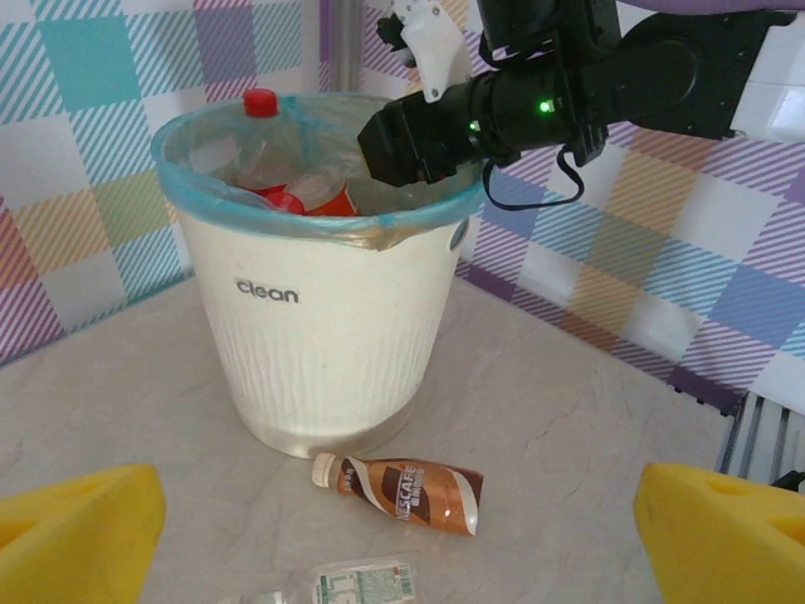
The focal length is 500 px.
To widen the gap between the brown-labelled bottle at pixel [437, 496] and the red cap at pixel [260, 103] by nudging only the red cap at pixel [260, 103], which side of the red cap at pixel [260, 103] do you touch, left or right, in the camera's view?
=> right
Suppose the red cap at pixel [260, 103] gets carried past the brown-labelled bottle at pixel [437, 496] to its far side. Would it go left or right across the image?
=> right
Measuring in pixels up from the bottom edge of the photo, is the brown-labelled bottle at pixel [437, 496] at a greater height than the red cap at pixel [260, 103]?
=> no
